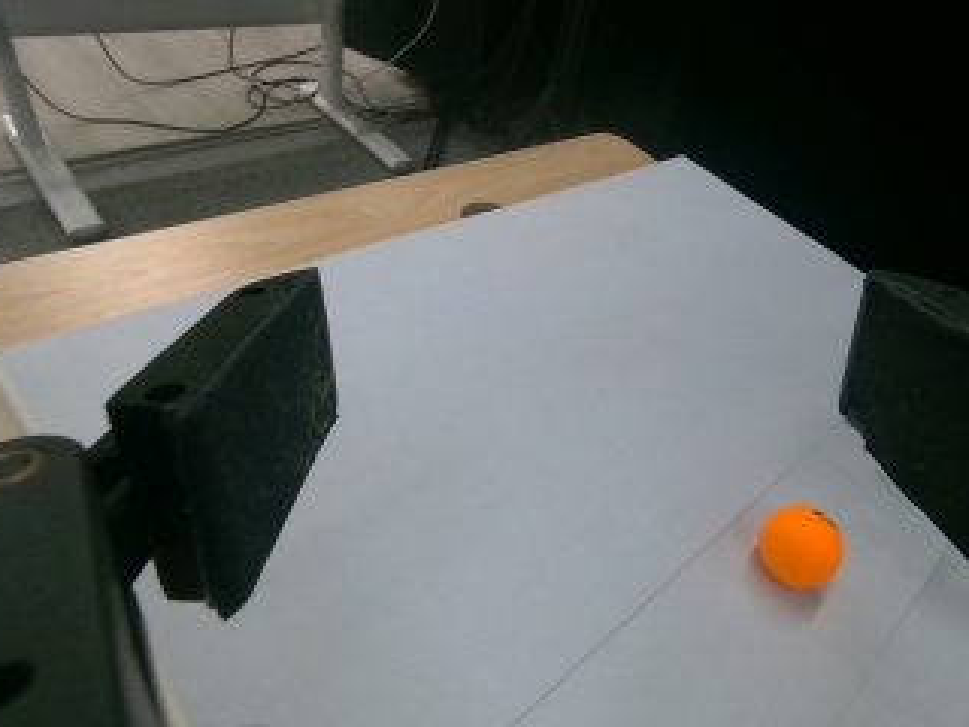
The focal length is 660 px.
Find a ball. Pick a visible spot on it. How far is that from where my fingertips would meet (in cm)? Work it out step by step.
Where the fingertips would meet: pixel (576, 335), depth ≈ 10.8 cm
Ball: pixel (797, 546), depth ≈ 31.8 cm
Ahead = object depth − fingertip depth = 31.8 − 10.8 = 21.0 cm
Right of the fingertips ≈ 11.7 cm
Down from the fingertips ≈ 9.3 cm
Total distance = √(ahead² + right² + down²) = √(21.0² + 11.7² + 9.3²) = 25.8 cm
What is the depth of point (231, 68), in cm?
217.1
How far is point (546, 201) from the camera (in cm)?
57.5
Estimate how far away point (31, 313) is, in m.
0.389
